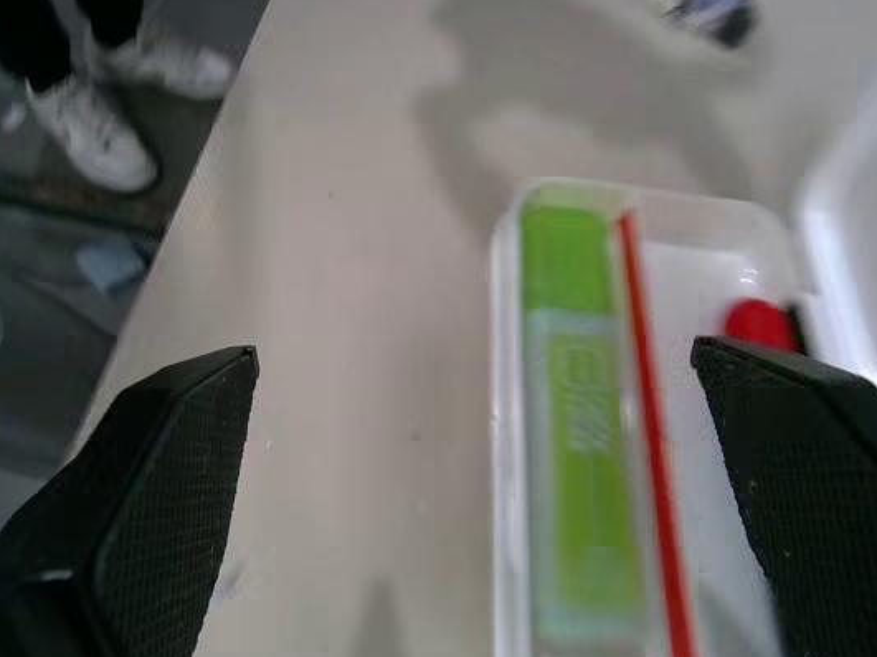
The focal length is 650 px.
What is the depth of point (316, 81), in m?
0.239
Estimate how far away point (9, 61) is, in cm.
91.7
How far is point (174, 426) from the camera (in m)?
0.071
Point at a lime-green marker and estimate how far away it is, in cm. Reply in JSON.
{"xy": [587, 571], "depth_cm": 15.5}
